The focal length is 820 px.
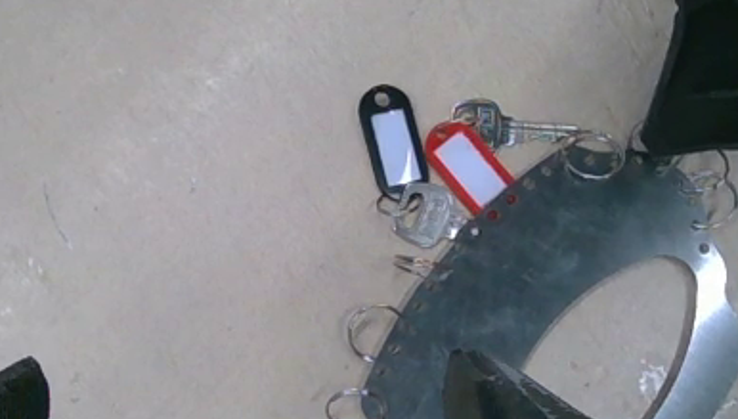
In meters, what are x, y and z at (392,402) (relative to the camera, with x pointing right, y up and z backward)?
(0.009, -0.075, -0.318)

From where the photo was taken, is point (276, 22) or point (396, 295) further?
point (276, 22)

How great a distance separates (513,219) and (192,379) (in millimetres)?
143

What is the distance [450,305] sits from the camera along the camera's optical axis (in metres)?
0.328

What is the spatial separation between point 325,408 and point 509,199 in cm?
11.1

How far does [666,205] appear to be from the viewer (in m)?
0.342

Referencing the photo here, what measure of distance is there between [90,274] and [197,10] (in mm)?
121

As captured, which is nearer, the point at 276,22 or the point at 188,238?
the point at 188,238

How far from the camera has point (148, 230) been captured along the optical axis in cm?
32.8

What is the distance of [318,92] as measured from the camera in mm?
345

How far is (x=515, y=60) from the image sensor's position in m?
0.353

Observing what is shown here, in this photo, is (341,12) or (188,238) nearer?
(188,238)

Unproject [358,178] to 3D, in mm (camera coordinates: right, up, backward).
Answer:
(-5, 12, -338)

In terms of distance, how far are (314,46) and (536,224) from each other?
0.118 metres

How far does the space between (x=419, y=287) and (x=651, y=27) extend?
15.0 centimetres

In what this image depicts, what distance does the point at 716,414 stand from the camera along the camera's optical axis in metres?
0.327

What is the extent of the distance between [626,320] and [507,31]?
5.06 inches

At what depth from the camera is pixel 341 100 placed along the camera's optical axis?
1.131 feet

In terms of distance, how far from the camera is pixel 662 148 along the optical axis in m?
0.327

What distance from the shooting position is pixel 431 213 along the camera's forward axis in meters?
0.336

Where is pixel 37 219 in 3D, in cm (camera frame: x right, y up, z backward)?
(-13.6, -0.4, -32.7)
